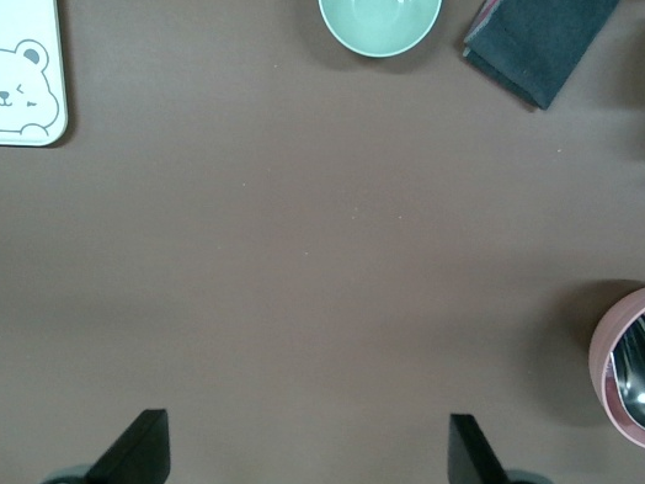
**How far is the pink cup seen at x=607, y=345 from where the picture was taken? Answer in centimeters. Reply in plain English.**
The camera is separated from the pink cup seen at x=607, y=345 by 49.0 cm.

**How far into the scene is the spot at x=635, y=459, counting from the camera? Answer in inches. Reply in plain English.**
The spot at x=635, y=459 has a depth from the camera of 23.9 in.

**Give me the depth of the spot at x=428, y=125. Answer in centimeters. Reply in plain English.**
Seen from the camera, the spot at x=428, y=125 lies at a depth of 53.0 cm.

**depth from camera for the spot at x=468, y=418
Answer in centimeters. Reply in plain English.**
From the viewpoint of this photo, the spot at x=468, y=418 is 13.7 cm away.

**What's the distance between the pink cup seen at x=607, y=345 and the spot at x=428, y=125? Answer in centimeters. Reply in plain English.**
A string stretched from the pink cup seen at x=607, y=345 to the spot at x=428, y=125 would measure 30.6 cm.

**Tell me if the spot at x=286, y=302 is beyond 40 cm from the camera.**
yes

